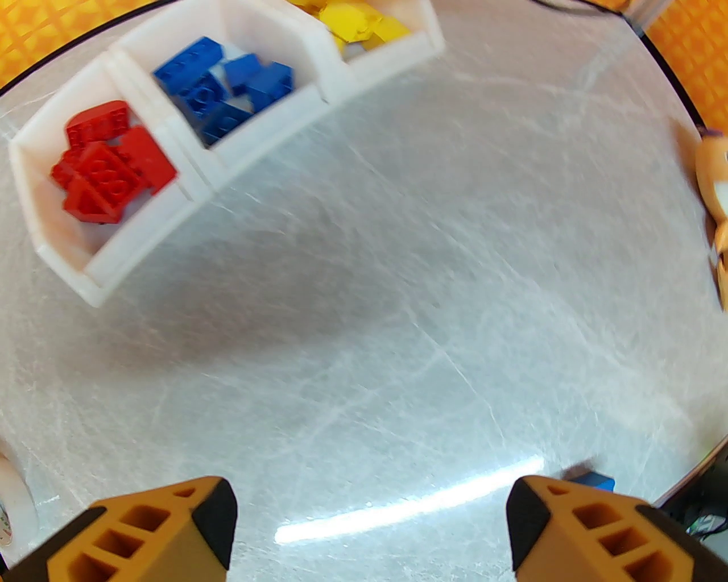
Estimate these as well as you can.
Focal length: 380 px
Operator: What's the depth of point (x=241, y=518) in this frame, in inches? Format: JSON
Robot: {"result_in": 9.2}
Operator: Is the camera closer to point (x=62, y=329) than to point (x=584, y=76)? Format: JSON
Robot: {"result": true}
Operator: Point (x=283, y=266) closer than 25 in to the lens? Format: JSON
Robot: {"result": true}
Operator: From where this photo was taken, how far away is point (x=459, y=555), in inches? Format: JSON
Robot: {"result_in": 9.5}
